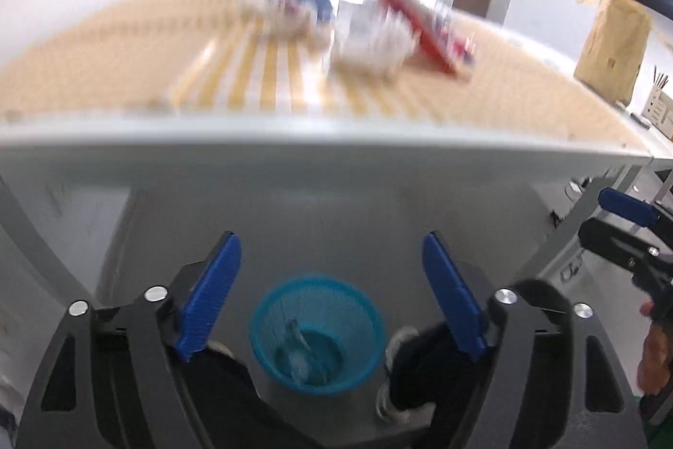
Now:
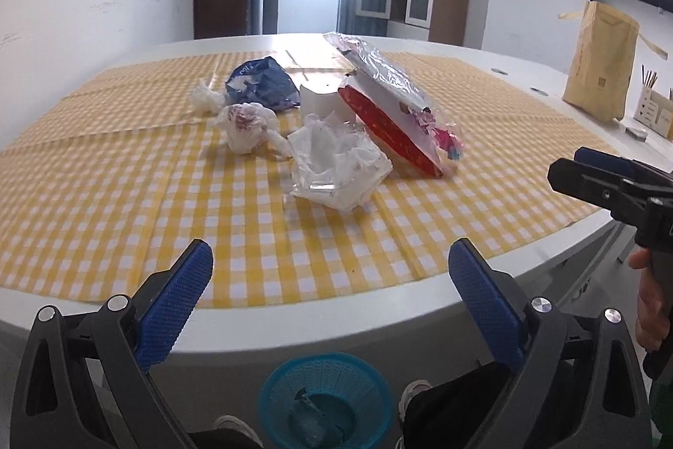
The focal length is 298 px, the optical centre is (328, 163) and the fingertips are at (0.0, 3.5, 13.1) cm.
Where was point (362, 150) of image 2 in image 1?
[394, 27]
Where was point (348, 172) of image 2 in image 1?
[383, 38]
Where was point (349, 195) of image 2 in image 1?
[383, 58]
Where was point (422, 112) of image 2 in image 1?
[444, 21]
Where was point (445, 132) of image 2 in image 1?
[461, 47]
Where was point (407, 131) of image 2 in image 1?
[430, 33]
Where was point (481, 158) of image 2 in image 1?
[492, 80]
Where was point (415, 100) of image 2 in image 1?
[441, 8]
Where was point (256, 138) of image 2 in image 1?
[300, 23]
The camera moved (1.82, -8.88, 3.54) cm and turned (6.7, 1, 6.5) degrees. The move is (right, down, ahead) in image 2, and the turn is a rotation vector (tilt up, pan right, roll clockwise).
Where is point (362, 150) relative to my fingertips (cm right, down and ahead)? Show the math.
Same point in image 1: (394, 27)
Lens distortion: too large to triangulate
Depth ≈ 22.8 cm
Right of the camera = (x - centre x) * depth / focal length = (362 - 328) * 22.8 / 298 = 2.6 cm
Down from the camera = (y - centre y) * depth / focal length = (150 - 163) * 22.8 / 298 = -1.0 cm
Offset = (right, down, depth) - fingertips = (2.6, -1.0, 22.8) - (0.0, 3.5, 13.1) = (2.6, -4.5, 9.7) cm
Between the fingers? no
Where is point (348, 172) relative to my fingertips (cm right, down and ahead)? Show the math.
Same point in image 1: (383, 38)
Lens distortion: too large to triangulate
Depth ≈ 22.5 cm
Right of the camera = (x - centre x) * depth / focal length = (348 - 328) * 22.5 / 298 = 1.5 cm
Down from the camera = (y - centre y) * depth / focal length = (172 - 163) * 22.5 / 298 = 0.7 cm
Offset = (right, down, depth) - fingertips = (1.5, 0.7, 22.5) - (0.0, 3.5, 13.1) = (1.5, -2.8, 9.4) cm
Between the fingers? no
